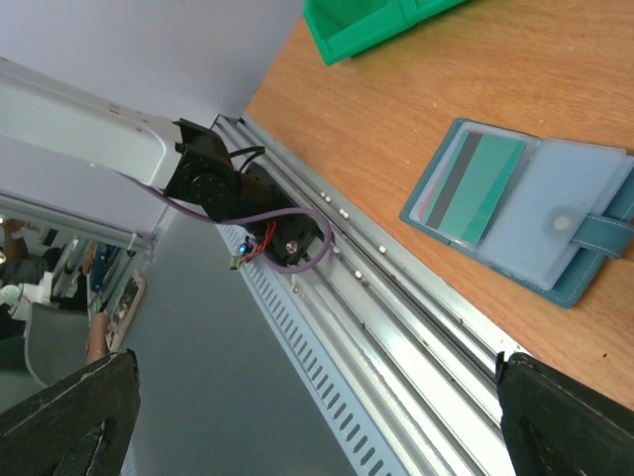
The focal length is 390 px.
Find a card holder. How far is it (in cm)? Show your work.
Location: (549, 225)
Edges: (492, 268), (561, 141)
Size in pixels = √((561 − 492)² + (268 − 141)²) = 145 px
True size ≈ 9.8 cm
Depth = focal length × true size / size in pixels = 390 × 9.8 / 145 = 26.4 cm
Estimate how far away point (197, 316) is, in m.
0.571
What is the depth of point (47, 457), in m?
0.065
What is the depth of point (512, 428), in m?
0.086
